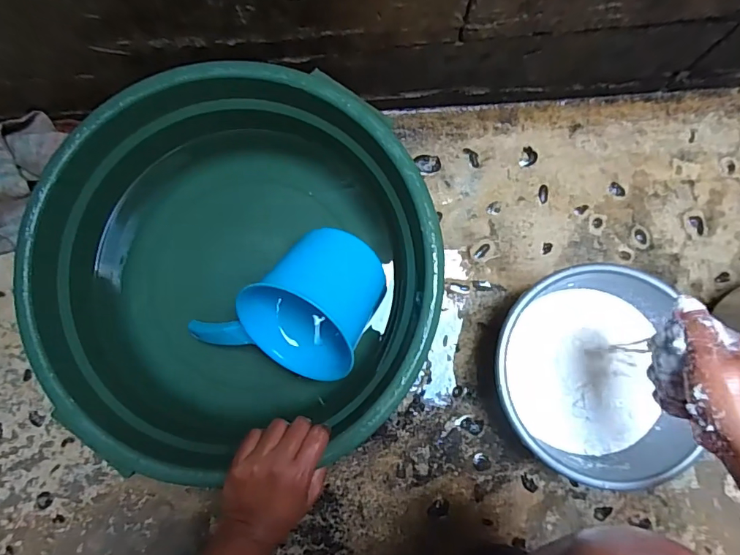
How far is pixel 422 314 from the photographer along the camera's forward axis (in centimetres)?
46.2

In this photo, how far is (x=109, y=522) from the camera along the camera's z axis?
0.57 meters

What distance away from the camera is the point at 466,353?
62.9 centimetres

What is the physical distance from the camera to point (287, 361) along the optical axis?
50.6cm

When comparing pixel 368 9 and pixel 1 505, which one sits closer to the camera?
pixel 368 9

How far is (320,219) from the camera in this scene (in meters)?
0.62

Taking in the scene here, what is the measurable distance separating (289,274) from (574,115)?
1.565 ft

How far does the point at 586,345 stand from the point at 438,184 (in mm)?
280

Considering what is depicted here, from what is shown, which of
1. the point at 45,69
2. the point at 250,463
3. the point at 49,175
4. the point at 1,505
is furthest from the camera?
the point at 1,505

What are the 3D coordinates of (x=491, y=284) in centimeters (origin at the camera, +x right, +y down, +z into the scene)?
(16.1, 1.1, 64.2)

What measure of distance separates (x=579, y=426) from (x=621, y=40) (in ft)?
1.47

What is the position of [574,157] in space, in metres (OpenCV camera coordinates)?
(0.279, -0.166, 0.672)

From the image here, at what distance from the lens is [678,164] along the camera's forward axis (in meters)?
0.68

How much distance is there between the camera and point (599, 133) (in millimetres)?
676

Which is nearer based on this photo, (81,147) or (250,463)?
(250,463)

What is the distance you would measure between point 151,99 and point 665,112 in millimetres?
673

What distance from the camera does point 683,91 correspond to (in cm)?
68.4

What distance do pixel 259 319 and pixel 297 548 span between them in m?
0.32

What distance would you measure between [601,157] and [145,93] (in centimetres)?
59.2

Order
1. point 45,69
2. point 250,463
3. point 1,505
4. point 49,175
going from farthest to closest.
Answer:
point 1,505, point 45,69, point 49,175, point 250,463

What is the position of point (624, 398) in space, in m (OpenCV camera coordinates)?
(0.301, 0.146, 0.579)

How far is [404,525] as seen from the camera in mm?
590
